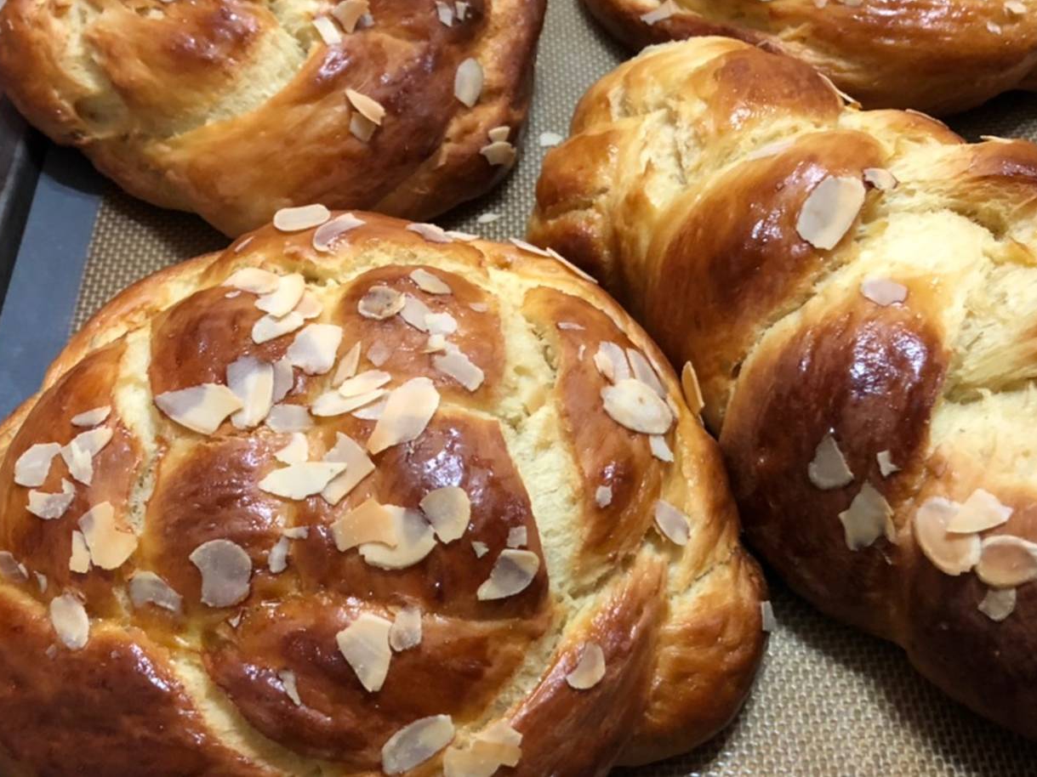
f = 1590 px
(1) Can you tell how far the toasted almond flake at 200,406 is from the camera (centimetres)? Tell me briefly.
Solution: From the lens, the toasted almond flake at 200,406 is about 36.3 centimetres away.
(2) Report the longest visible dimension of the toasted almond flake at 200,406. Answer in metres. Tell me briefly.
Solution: In real life, the toasted almond flake at 200,406 is about 0.019 metres long.
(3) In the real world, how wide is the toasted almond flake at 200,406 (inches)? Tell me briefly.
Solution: The true width of the toasted almond flake at 200,406 is 0.4 inches.
